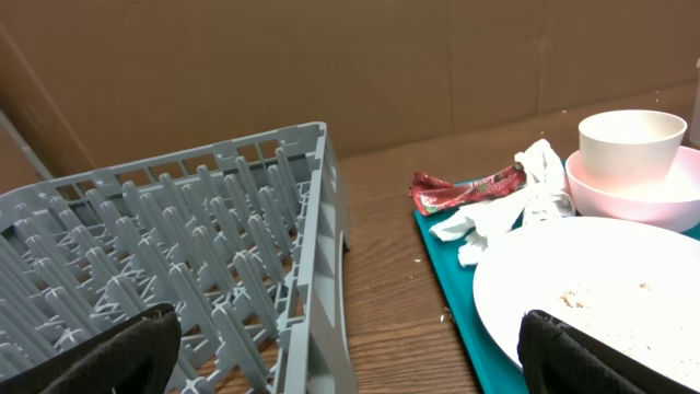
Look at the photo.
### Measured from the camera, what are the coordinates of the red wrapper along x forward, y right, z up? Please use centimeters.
(40.5, 10.0, 0.2)

